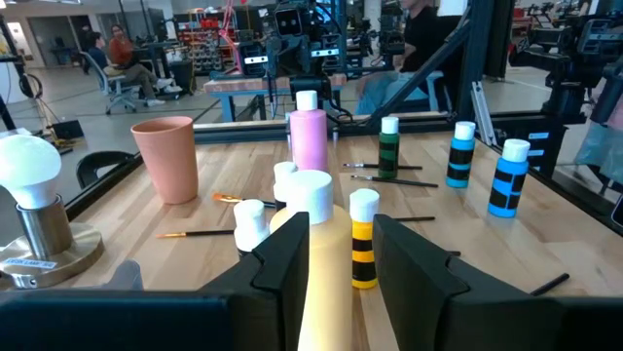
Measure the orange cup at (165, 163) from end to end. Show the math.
Physical size ≈ 13.4 cm
Endpoints: (161, 118), (170, 203)
Apparent size = √((170 - 161)² + (203 - 118)²) = 85 px
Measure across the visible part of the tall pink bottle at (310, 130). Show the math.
Physical size ≈ 4.8 cm
Endpoints: (290, 131), (326, 130)
Apparent size = √((326 - 290)² + (131 - 130)²) = 36 px
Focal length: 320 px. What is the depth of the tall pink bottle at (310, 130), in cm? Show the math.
Depth = focal length × physical size / apparent size = 320 × 4.8 / 36 = 42.7 cm
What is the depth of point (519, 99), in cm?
377.6
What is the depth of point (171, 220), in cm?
45.6
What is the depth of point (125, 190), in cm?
55.7
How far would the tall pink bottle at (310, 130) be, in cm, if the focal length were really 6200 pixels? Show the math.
Depth = focal length × physical size / apparent size = 6200 × 4.8 / 36 = 826.7 cm
